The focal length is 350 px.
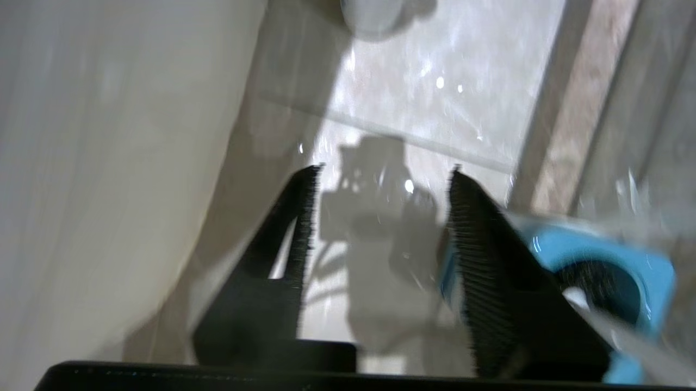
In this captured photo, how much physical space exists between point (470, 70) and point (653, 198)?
239mm

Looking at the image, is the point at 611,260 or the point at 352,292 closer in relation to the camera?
the point at 611,260

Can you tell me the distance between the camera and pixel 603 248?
22.4 centimetres

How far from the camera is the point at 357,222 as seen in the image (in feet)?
1.31

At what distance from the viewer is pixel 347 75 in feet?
1.26

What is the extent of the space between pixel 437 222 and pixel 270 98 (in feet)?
0.77

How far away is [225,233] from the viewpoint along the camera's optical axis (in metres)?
0.39

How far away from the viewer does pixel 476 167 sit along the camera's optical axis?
0.41 meters

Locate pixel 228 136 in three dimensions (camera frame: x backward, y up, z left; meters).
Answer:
(-0.378, 0.065, 0.132)

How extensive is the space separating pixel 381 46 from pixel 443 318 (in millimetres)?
319

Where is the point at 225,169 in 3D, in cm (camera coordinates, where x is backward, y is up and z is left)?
(-38.4, 3.0, 13.7)

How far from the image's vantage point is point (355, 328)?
40.7 centimetres

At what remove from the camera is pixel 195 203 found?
0.37 m

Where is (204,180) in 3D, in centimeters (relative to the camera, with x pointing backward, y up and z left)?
(-37.0, 1.7, 15.5)

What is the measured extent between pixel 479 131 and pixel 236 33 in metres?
0.28

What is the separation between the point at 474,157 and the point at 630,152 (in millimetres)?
154

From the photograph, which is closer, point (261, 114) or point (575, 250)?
point (575, 250)

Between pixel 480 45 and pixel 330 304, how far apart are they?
1.112 ft

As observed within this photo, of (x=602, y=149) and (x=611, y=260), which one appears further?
(x=602, y=149)

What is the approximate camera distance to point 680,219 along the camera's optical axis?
1.239 feet

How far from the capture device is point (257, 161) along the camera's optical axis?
386mm
